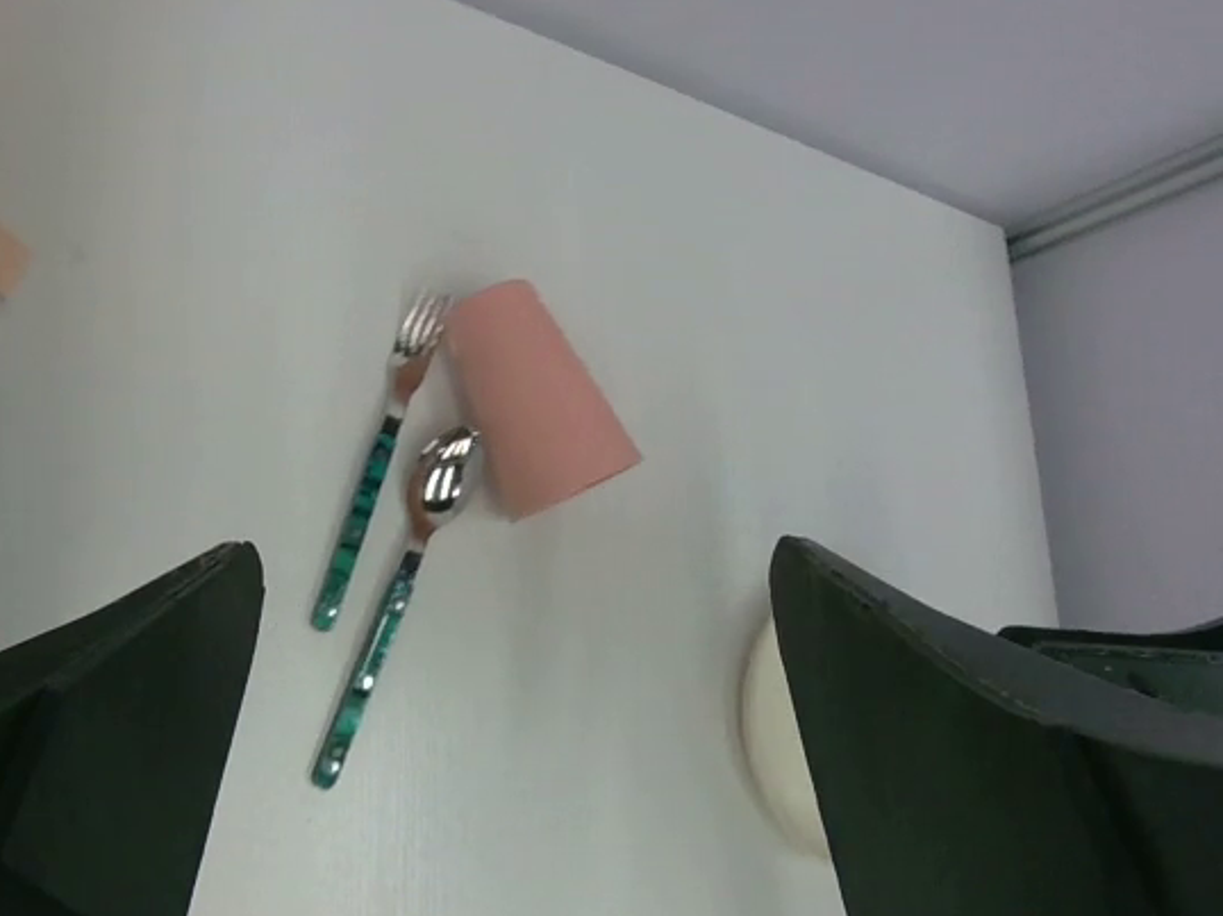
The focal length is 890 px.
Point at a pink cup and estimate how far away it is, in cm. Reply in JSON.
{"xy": [553, 432], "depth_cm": 49.5}
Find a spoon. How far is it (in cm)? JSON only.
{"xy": [446, 471], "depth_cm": 52.3}
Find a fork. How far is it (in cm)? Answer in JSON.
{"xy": [421, 328], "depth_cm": 54.8}
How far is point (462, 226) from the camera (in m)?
0.583
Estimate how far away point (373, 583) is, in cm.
50.0
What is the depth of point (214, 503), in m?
0.465
